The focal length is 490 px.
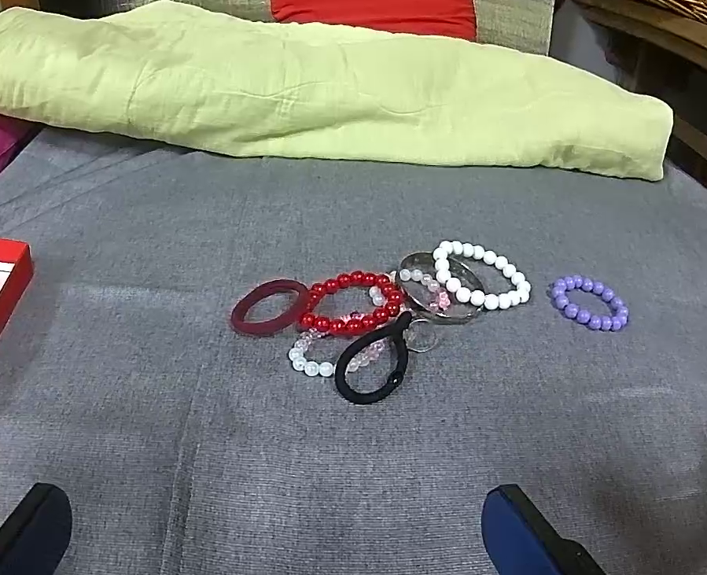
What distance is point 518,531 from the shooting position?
0.091 metres

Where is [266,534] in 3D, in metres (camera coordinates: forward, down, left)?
(0.187, 0.106, 0.035)

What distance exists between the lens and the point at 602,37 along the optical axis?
955 mm

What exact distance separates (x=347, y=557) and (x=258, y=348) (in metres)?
0.133

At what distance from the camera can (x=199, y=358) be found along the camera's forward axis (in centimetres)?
26.5

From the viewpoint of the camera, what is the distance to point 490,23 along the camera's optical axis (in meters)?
0.924

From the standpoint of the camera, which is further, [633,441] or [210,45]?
[210,45]

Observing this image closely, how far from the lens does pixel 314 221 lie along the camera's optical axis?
0.381 meters

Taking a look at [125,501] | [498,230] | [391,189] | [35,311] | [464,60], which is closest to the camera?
[125,501]

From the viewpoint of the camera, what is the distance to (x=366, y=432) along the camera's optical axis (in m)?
0.233

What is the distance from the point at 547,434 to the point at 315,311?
0.157m

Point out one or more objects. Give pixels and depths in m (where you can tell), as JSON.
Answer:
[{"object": "black hair tie", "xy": [373, 360]}, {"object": "purple bead bracelet", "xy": [587, 302]}, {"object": "red bead bracelet", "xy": [353, 304]}, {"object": "light green folded blanket", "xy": [290, 85], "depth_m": 0.453}, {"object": "white bead bracelet", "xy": [481, 275]}, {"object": "dark red band", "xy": [266, 304]}]

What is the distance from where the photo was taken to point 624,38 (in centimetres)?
91.9

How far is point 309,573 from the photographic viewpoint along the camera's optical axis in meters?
0.176

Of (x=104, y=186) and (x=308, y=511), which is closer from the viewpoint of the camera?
(x=308, y=511)

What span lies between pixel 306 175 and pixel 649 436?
355mm

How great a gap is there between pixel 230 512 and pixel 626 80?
1266 mm

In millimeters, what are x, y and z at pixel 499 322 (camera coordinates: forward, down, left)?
(302, 21, -95)
